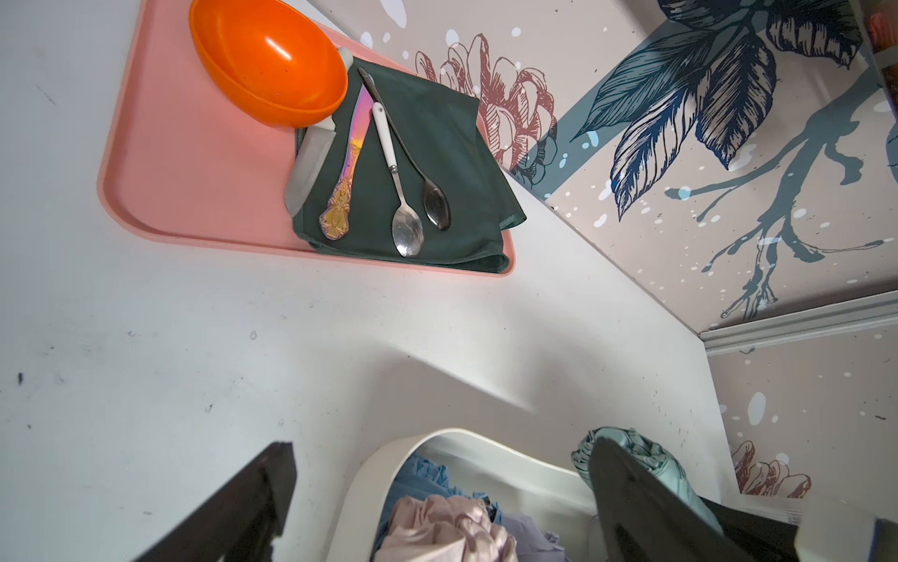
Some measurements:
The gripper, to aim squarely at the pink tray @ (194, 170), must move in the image up.
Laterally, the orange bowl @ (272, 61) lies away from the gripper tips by 14.8 cm to the left.
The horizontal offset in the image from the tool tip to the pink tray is 18.6 cm to the left.
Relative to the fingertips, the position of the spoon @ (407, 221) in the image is higher.
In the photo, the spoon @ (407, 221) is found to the left of the gripper.
